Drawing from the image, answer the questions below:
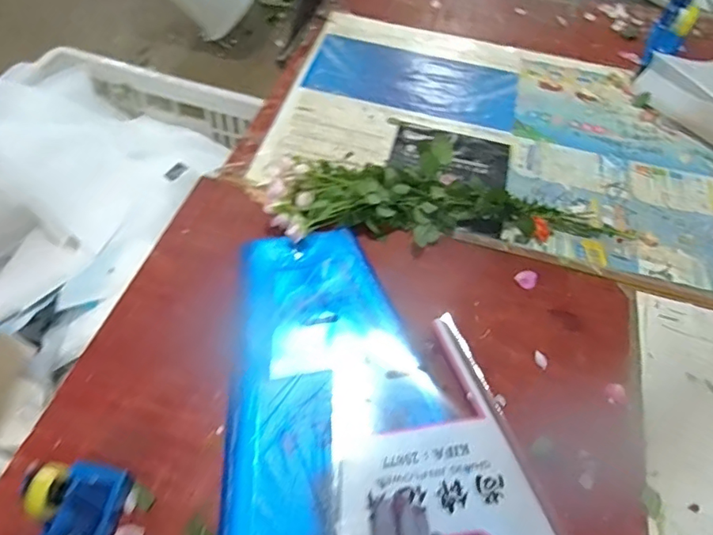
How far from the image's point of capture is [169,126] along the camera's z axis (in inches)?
59.14

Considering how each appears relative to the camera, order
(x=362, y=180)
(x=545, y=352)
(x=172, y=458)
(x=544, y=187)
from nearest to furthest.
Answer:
(x=172, y=458) → (x=545, y=352) → (x=362, y=180) → (x=544, y=187)

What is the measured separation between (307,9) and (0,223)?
2.991 feet

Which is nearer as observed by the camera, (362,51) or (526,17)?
(362,51)

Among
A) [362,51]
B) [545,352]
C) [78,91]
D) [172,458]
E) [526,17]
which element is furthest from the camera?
[78,91]

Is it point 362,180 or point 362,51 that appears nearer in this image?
point 362,180

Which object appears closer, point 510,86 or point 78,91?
point 510,86

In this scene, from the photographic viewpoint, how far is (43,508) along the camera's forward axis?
458 millimetres

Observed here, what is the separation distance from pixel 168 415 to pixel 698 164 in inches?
38.99

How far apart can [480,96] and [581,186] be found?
0.28 m

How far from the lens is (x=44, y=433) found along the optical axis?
0.61m

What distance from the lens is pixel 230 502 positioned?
0.57m

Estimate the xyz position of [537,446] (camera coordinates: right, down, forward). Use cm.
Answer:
(22.3, 22.1, 65.9)

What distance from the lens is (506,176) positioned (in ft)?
3.08

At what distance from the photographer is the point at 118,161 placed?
1.40 m

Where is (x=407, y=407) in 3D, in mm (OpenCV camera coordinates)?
(62, 173, 655)

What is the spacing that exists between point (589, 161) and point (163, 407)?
81.8 centimetres

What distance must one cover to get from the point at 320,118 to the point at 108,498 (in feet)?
2.33

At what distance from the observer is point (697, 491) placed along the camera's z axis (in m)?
0.63

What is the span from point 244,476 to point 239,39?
2.29 metres

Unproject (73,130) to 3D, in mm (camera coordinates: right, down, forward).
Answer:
(-768, -371, 1422)

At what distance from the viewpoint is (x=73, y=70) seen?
1469 millimetres

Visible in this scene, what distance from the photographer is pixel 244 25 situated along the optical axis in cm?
242.3
